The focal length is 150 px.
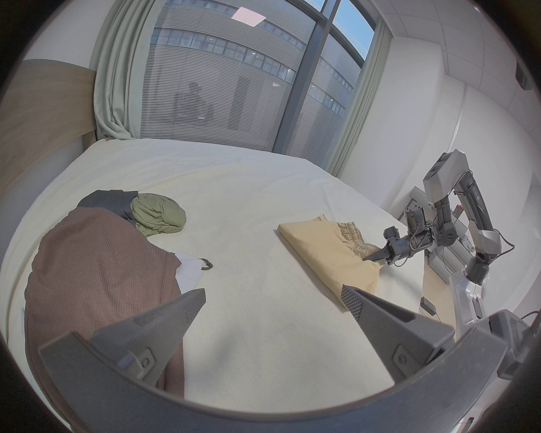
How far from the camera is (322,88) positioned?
120.6cm

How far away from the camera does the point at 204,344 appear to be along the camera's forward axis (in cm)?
14.1

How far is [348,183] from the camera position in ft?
6.221

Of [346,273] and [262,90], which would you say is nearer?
[346,273]

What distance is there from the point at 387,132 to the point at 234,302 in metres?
2.282

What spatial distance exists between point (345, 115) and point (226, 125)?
1414mm

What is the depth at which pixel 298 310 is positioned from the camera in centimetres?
22.0

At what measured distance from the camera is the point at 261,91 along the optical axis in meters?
1.060

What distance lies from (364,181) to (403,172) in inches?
20.98

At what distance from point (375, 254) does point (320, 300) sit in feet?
0.701

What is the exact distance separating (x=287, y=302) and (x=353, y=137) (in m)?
2.144

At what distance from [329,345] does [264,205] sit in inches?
15.29

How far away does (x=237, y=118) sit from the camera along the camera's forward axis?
1132mm

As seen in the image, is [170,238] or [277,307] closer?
[277,307]

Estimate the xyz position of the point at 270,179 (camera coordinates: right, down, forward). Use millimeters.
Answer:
(-7, -176, 661)

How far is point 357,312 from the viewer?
2.71 inches

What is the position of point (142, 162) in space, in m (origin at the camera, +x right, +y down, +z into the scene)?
(-0.515, -0.219, 0.436)

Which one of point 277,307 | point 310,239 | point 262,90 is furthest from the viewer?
point 262,90

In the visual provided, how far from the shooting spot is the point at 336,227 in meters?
0.413

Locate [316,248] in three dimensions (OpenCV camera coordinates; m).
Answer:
(0.098, 0.068, 0.311)

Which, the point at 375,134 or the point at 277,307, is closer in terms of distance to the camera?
the point at 277,307

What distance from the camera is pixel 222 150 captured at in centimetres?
89.4

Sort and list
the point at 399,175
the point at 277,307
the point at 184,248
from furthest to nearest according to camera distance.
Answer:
the point at 399,175
the point at 184,248
the point at 277,307
